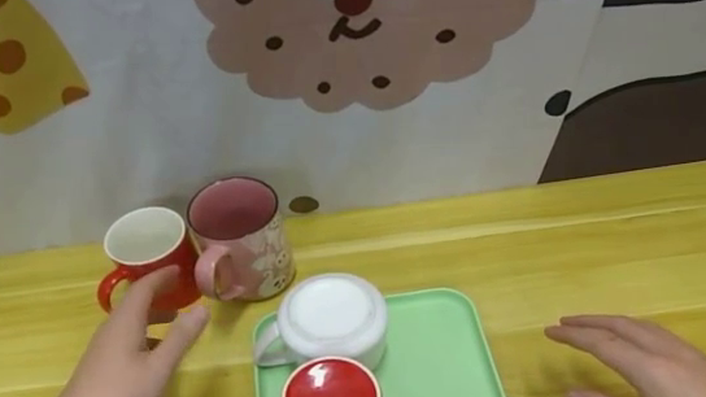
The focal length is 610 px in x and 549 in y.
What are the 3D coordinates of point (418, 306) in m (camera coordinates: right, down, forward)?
(0.065, 0.118, 0.590)

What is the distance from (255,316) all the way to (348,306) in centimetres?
14.4

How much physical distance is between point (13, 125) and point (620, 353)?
0.533m

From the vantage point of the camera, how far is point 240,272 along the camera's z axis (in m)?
0.579

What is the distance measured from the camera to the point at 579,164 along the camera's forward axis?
2.332 ft

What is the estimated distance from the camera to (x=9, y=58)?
495mm

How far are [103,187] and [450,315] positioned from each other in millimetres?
384

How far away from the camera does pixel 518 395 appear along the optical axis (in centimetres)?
53.0

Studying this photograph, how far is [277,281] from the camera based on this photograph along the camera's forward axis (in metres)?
0.605

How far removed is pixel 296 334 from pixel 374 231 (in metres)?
0.223

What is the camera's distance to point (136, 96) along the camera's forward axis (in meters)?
0.545

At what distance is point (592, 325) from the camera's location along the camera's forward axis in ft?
1.390

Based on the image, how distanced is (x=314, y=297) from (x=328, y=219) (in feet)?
0.654

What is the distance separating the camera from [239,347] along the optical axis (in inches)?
22.76

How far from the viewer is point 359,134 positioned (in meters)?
0.617

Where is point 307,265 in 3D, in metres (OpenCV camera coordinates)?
(-0.049, 0.080, 0.657)

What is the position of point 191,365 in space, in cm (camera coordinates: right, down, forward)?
(-15.6, 17.8, 56.4)
